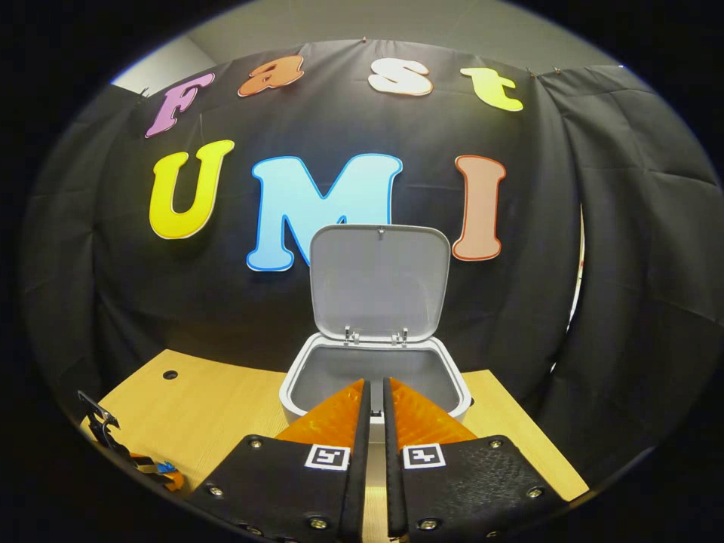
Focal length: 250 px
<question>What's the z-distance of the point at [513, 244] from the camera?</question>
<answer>21.5in</answer>
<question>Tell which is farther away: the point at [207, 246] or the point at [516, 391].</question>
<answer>the point at [516, 391]</answer>
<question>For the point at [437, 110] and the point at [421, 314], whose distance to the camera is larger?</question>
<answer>the point at [437, 110]</answer>
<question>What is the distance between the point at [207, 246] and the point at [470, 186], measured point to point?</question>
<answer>26.2in</answer>
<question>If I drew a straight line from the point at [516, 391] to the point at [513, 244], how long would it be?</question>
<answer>22.5in</answer>
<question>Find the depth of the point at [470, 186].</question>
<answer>19.3in</answer>
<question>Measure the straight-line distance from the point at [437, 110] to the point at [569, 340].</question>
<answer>32.2in</answer>
